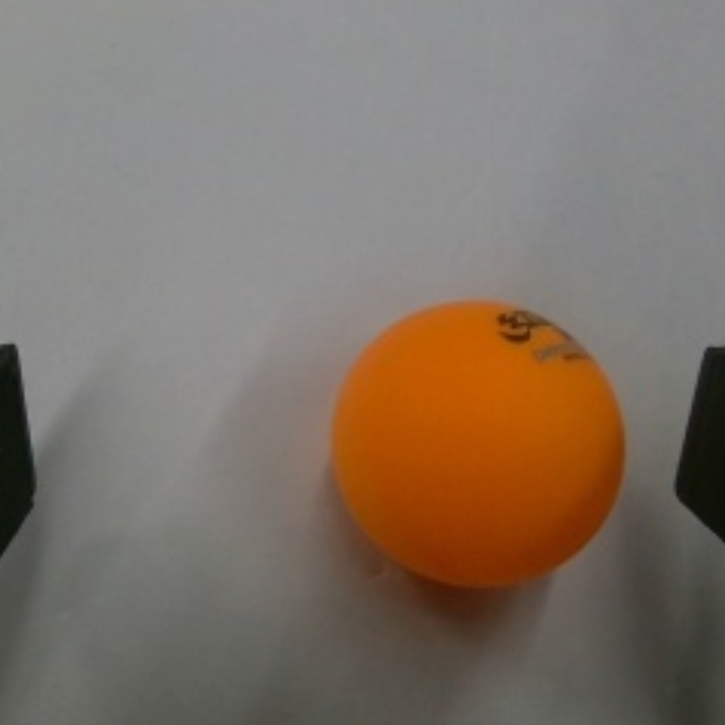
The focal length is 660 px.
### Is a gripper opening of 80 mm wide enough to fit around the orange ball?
yes

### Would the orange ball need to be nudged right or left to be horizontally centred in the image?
left

